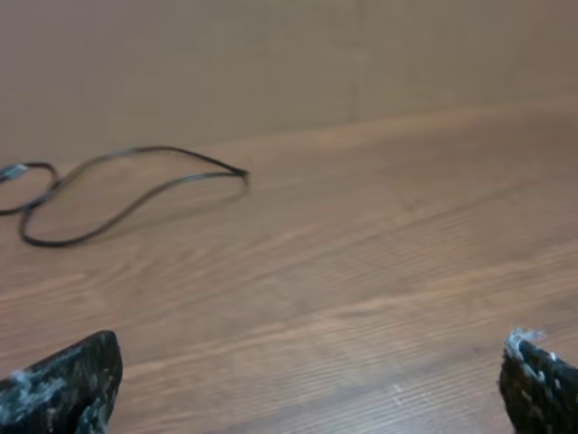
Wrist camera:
Camera distance of point <507, 97>? Use centimetres.
73.0 centimetres.
How far is point <434, 267> from me, looking through this camera? Use centimetres.
37.9 centimetres.
Which one is closer up, point <177, 40> or point <108, 374>?
Point <108, 374>.
